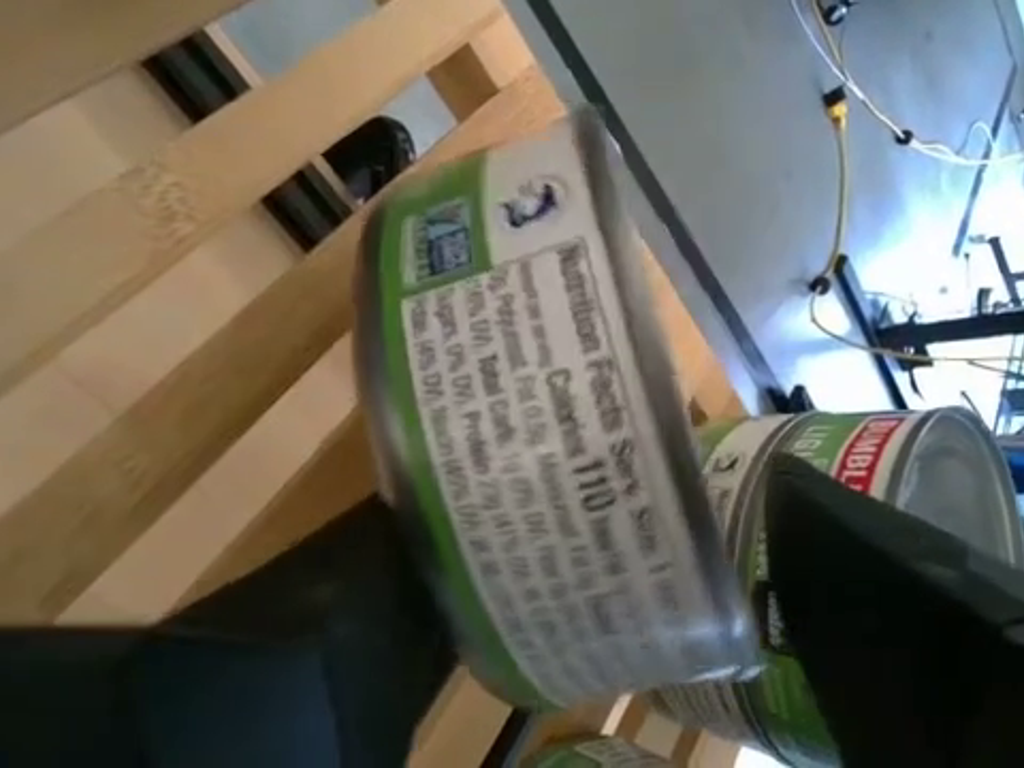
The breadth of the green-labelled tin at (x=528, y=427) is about 36 mm.
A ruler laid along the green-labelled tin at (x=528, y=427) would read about 72 mm.
